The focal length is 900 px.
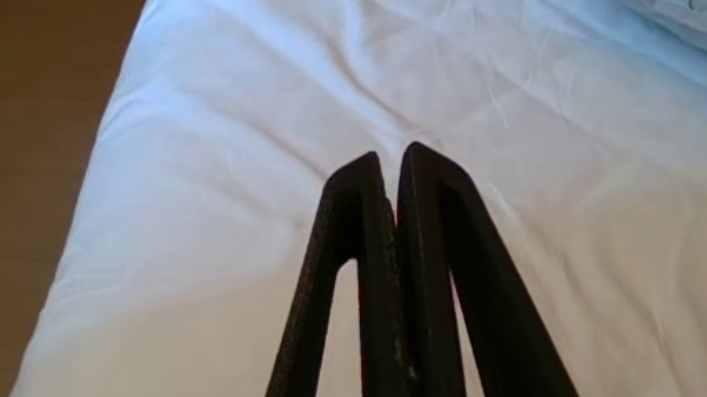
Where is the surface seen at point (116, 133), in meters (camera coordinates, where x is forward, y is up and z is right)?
(0.632, 0.048, -0.172)

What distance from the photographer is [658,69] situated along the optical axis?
26.25 inches

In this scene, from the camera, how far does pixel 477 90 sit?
645mm

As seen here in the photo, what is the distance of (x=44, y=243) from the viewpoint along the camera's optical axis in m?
1.35

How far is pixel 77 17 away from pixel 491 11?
4.268 ft

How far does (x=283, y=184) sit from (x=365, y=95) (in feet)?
0.35

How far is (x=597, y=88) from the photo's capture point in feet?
2.13

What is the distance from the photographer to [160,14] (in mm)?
750

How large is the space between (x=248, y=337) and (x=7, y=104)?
4.174ft

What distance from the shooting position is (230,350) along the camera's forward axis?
47.9 centimetres

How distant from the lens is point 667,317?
1.628 ft

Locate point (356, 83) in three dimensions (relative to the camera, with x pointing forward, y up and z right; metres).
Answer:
(0.648, 0.084, 0.001)

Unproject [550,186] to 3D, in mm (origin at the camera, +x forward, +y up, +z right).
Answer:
(571, 8, 124)

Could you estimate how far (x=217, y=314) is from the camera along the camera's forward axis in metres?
0.50

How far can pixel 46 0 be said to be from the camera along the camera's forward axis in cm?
185.2
